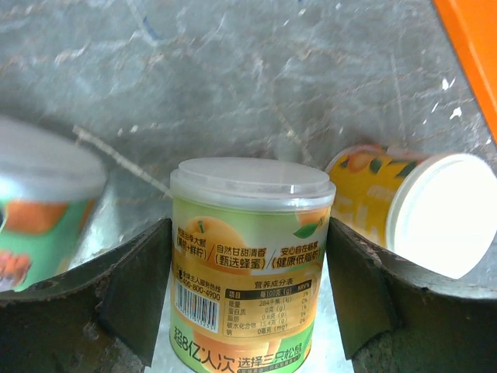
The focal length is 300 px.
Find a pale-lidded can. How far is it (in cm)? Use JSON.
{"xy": [251, 217], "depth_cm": 10.0}
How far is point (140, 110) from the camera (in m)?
0.156
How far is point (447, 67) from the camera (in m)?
0.215
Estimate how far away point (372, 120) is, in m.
0.203
